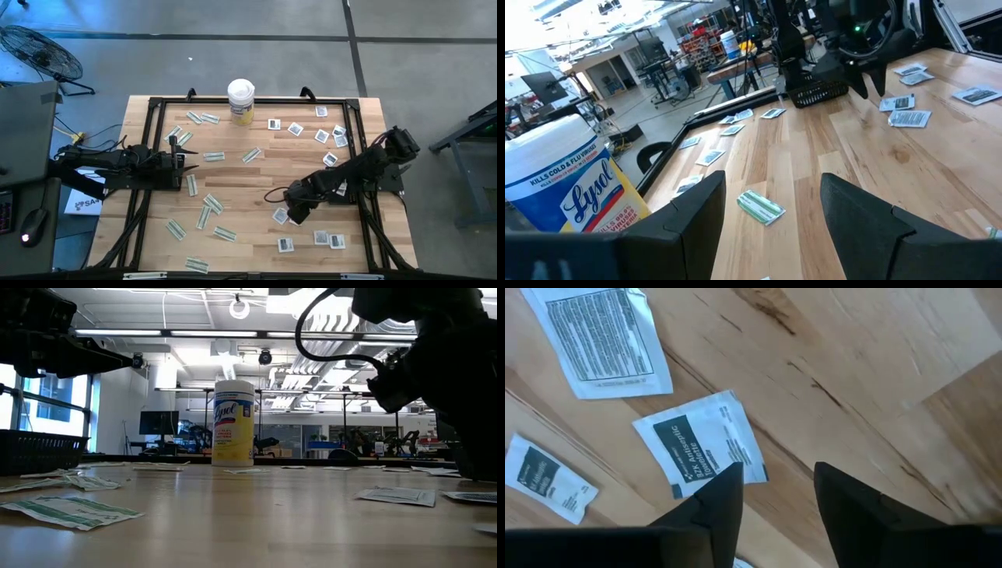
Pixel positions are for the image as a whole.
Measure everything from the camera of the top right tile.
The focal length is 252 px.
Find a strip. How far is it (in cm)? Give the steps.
Location: (759, 206)
Endpoints: (752, 217), (765, 198)
Size in pixels = √((765 − 752)² + (217 − 198)²) = 23 px
True size ≈ 3.5 cm
Distance = focal length × true size / size in pixels = 252 × 3.5 / 23 = 38.3 cm
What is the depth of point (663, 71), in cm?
461.2
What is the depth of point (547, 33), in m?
4.149
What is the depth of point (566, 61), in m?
4.341
